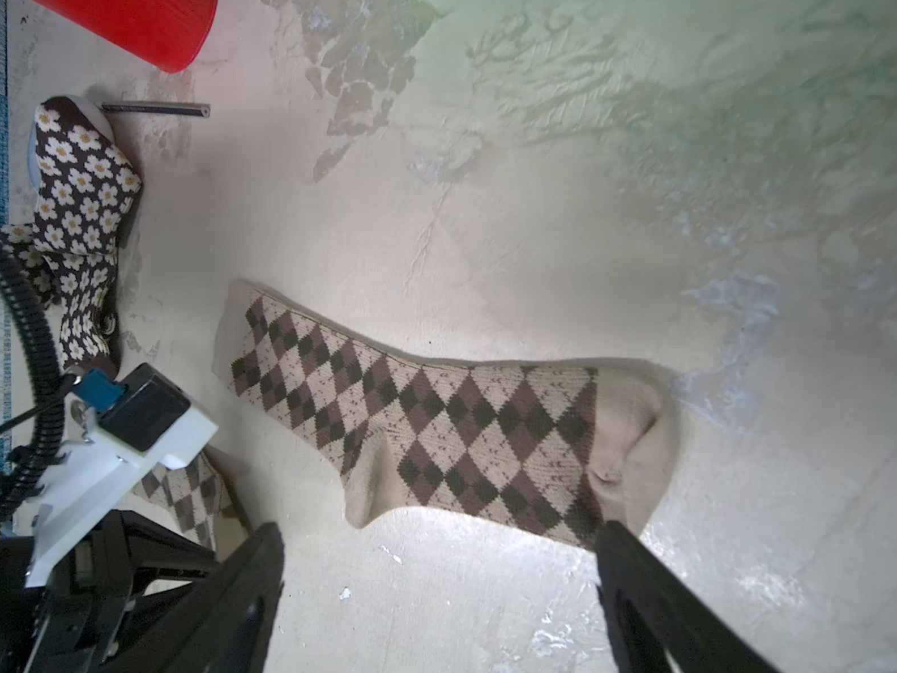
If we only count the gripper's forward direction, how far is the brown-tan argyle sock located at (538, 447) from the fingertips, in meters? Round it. 0.08 m.
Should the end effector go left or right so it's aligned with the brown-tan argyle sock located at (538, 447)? Right.
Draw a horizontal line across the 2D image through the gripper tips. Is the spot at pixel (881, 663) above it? No.
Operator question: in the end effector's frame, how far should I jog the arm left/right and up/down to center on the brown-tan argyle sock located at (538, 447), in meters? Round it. Right: 0.05 m / down: 0.04 m.
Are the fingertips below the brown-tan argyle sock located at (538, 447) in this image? Yes.
